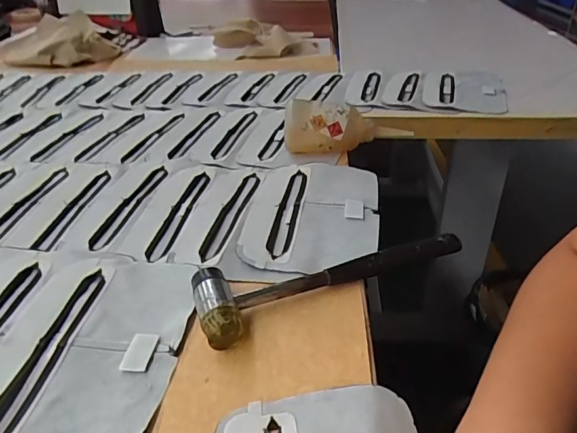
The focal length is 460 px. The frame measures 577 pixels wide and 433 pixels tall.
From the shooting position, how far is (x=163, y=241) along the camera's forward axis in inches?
17.70

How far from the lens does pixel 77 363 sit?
0.33 meters

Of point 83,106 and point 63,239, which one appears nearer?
point 63,239

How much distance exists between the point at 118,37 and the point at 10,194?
2.142ft

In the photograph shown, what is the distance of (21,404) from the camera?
30.8 centimetres

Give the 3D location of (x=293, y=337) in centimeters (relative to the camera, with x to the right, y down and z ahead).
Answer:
(0.4, 9.0, 34.5)

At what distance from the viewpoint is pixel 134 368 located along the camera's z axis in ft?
1.08

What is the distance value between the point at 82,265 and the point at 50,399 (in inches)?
5.28

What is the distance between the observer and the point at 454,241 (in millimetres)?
411

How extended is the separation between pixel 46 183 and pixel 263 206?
0.868 feet

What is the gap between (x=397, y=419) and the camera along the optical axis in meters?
0.29

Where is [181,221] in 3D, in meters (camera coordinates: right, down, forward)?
(-0.108, 0.005, 0.475)

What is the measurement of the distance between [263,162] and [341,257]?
19.7cm

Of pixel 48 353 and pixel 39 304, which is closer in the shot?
pixel 48 353

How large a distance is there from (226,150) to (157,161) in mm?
87

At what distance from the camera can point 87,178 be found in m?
0.56

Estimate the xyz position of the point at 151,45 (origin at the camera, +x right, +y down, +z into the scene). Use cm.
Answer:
(-31.4, -39.3, 108.3)

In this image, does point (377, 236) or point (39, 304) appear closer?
point (39, 304)

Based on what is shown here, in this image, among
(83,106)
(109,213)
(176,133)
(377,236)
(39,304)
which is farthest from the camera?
(83,106)

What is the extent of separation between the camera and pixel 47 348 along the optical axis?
1.140ft

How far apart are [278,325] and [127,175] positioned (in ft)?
1.01

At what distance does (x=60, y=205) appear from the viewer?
506mm

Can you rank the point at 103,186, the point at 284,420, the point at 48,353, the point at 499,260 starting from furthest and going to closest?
1. the point at 499,260
2. the point at 103,186
3. the point at 48,353
4. the point at 284,420
